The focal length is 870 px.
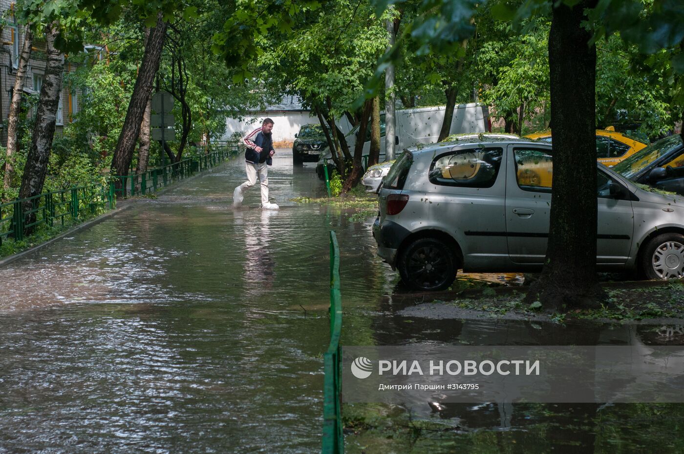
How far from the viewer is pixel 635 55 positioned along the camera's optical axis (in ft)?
38.2

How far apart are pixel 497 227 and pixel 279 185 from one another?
68.2 feet

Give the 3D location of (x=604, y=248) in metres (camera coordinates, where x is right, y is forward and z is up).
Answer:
(3.03, 9.99, -0.25)

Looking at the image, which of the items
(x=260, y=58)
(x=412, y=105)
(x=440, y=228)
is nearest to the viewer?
(x=440, y=228)

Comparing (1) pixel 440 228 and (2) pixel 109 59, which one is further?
(2) pixel 109 59

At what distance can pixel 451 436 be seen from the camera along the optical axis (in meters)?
5.31

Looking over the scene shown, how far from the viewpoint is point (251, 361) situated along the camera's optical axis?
707cm

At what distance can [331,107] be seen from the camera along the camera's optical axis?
82.9 feet

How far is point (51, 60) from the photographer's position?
15289mm

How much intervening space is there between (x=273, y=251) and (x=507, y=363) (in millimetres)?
7125

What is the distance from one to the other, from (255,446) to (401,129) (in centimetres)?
2660

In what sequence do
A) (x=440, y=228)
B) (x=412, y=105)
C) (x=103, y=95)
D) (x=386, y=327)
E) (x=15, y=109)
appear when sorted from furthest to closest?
1. (x=412, y=105)
2. (x=103, y=95)
3. (x=15, y=109)
4. (x=440, y=228)
5. (x=386, y=327)

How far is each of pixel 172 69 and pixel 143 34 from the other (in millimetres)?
2279

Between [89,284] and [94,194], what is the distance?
8.16m

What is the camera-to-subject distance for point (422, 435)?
5309 mm

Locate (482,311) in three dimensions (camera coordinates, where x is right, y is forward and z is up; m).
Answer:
(1.44, 8.84, -0.87)

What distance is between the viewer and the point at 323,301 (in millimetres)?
9594

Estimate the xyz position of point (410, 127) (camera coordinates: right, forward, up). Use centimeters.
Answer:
(247, 3133, 362)

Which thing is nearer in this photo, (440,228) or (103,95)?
(440,228)

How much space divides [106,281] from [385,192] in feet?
12.3

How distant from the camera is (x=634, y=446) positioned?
16.8 feet

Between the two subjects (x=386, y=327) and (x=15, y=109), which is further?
(x=15, y=109)

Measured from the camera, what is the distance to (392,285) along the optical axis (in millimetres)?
10539
